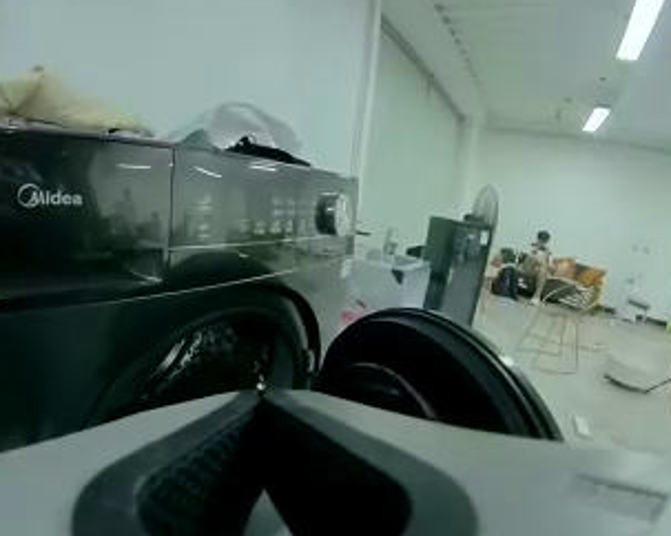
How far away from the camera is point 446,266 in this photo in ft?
8.719

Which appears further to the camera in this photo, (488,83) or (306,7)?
(488,83)

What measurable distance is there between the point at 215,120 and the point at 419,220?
370.7 centimetres

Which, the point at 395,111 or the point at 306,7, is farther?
the point at 395,111

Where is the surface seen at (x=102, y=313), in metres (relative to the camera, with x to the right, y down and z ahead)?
(-0.186, 0.042, 0.228)

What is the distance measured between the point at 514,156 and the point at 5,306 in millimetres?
6096

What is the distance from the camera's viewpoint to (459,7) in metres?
2.423

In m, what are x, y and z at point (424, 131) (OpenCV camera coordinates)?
(0.986, -1.421, 3.457)

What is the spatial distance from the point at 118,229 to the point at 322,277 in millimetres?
332

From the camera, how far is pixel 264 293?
39.9 cm

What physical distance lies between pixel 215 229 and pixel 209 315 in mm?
94

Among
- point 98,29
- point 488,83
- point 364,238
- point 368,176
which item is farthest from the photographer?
point 488,83

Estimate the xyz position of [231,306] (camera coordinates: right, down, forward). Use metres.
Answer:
(-0.113, 0.045, 0.357)

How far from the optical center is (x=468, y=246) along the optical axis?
262.6cm

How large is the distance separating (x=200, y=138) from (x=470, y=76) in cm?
453.7

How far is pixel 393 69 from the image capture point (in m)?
2.556

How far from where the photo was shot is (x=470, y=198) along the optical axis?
5.353 metres

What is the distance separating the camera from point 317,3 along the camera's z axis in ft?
4.586

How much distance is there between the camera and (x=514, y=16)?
7.881 ft

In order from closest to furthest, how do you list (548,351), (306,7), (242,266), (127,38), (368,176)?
(242,266) < (127,38) < (306,7) < (368,176) < (548,351)

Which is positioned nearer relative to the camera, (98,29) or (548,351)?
(98,29)

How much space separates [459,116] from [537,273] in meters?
2.512

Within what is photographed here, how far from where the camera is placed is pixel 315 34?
144.2 cm
